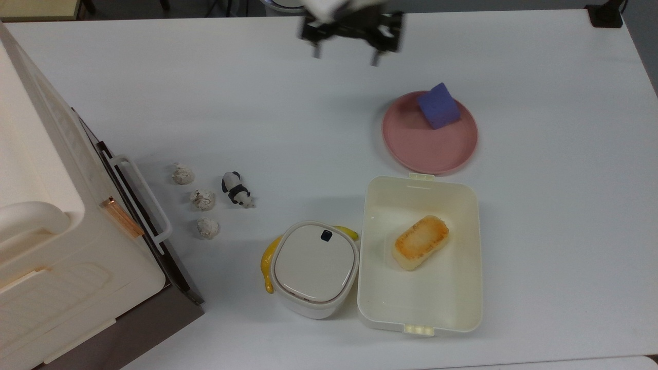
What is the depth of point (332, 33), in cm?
65.5
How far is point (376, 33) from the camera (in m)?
0.668
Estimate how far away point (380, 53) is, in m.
0.700
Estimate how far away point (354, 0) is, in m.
0.544
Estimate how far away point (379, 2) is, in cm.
58.3
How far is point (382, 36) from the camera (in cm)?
68.5
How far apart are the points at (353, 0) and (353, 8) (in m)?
0.035
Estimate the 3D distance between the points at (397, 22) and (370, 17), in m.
0.055
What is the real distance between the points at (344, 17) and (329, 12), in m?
0.066
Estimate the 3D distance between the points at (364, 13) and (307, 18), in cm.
9.3
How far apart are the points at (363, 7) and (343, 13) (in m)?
0.028
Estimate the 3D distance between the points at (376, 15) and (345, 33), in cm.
7.1
